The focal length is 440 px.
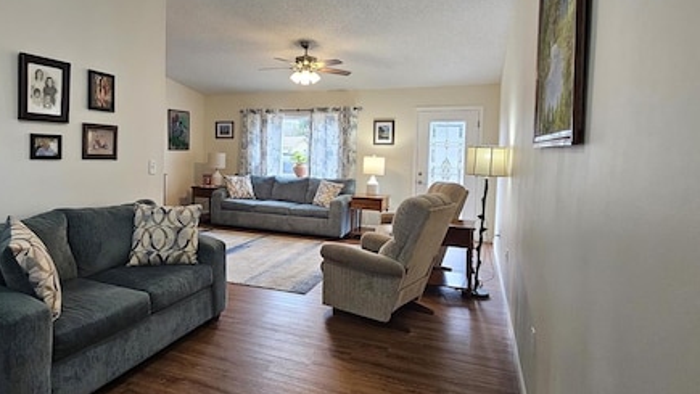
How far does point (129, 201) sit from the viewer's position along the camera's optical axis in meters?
3.50

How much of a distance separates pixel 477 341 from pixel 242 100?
6.26 m

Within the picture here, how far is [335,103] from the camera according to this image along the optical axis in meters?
7.62

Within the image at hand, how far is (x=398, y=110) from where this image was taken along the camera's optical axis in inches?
291

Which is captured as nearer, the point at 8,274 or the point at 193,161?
the point at 8,274

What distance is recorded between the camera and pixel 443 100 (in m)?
7.17

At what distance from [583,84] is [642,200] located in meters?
0.57

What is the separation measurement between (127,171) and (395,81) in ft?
15.2

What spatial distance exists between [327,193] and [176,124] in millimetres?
3041

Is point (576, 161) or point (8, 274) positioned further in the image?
point (8, 274)

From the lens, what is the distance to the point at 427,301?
4073mm

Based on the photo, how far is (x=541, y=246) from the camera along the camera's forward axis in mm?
2190

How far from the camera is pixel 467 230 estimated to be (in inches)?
169

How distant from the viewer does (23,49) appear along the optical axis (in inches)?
98.9

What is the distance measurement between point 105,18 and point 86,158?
1082mm

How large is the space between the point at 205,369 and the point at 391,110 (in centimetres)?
562

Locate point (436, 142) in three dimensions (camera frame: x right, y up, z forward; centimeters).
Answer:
(133, 89, 727)

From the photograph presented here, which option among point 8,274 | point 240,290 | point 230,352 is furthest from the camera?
point 240,290

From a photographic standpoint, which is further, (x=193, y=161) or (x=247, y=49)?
(x=193, y=161)

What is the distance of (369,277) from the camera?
11.2 ft

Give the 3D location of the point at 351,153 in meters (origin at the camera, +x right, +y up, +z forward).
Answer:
(-0.02, 0.76, 7.62)

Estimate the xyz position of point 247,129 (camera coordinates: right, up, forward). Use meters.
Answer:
(-1.95, 1.27, 8.01)

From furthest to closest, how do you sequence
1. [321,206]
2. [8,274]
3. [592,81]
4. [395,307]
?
1. [321,206]
2. [395,307]
3. [8,274]
4. [592,81]
